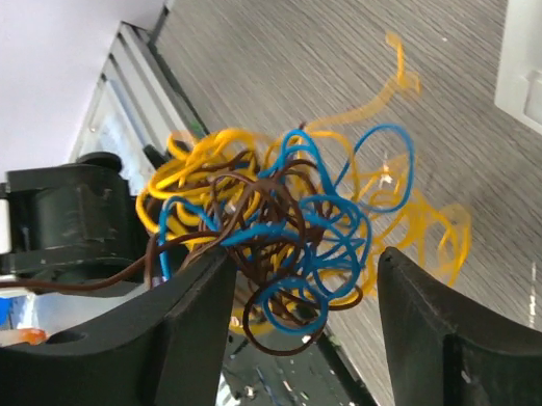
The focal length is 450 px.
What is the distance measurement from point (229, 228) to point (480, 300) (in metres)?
0.148

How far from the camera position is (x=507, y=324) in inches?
3.14

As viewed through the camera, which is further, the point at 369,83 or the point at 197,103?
the point at 197,103

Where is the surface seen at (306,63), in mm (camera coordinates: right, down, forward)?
(26, -100, 323)

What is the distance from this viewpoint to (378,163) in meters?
0.272

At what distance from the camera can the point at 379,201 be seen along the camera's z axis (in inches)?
10.56

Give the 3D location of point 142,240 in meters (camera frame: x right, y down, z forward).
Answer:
(-0.087, 0.026, 0.316)

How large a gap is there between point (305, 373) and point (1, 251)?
20.4 centimetres

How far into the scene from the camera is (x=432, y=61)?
0.809 ft

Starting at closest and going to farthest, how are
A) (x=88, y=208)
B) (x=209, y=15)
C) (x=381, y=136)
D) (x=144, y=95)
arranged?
(x=381, y=136) < (x=88, y=208) < (x=209, y=15) < (x=144, y=95)

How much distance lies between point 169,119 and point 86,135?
21.1 centimetres

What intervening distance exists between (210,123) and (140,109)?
138 millimetres

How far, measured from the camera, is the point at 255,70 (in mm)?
366

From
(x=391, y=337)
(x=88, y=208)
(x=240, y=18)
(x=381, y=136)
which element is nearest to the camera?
(x=391, y=337)

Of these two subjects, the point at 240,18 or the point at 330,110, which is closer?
the point at 330,110

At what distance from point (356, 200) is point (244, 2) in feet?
0.690

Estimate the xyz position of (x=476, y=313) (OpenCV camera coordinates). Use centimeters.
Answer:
(4.1, 2.2, 8.5)

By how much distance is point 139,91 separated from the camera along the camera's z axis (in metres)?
0.514

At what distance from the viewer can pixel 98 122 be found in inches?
23.17

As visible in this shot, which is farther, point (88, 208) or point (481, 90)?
point (88, 208)

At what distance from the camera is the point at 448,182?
0.775 feet

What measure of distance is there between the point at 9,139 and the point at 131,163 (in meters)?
0.208

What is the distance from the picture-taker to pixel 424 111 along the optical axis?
0.249 meters
